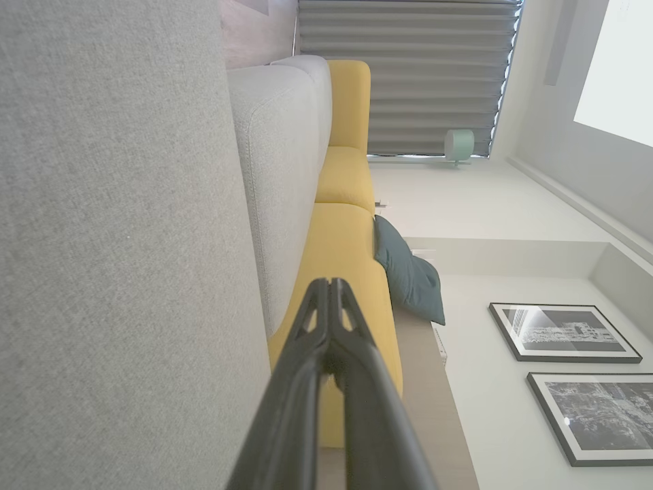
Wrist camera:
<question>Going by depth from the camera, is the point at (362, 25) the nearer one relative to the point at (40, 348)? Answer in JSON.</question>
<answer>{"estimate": false}</answer>
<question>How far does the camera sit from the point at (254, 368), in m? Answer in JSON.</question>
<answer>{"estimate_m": 0.44}</answer>
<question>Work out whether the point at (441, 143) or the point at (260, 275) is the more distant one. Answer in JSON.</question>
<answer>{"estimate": "point at (441, 143)"}</answer>
